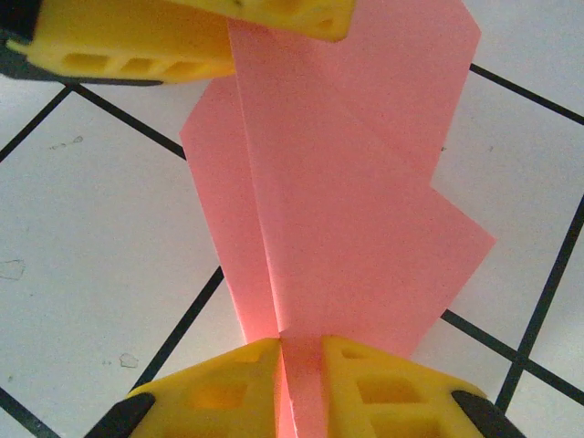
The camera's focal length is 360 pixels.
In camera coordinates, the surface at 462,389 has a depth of 0.063 m.
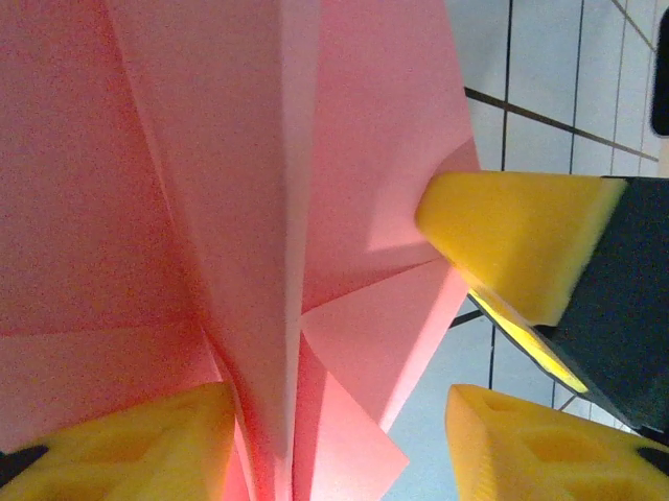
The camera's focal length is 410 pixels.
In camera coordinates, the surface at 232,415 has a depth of 0.093 m.
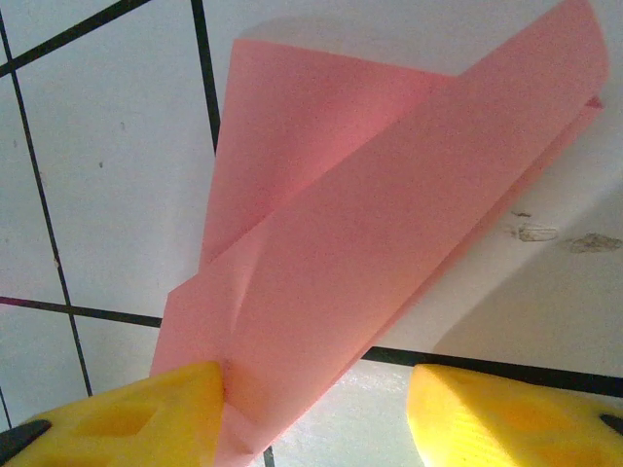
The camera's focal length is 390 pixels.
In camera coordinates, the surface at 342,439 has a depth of 0.105 m.
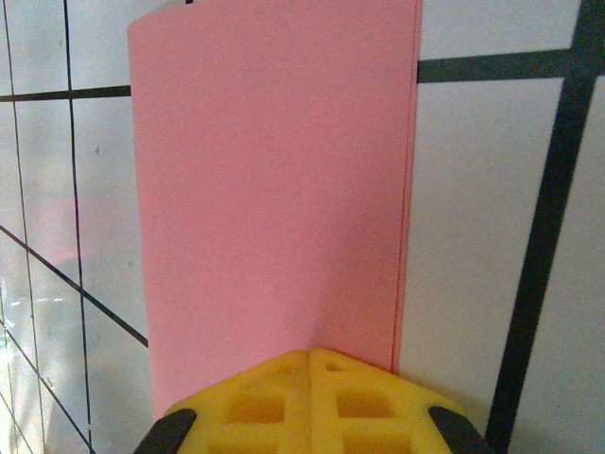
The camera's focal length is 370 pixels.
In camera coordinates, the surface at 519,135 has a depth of 0.053 m.
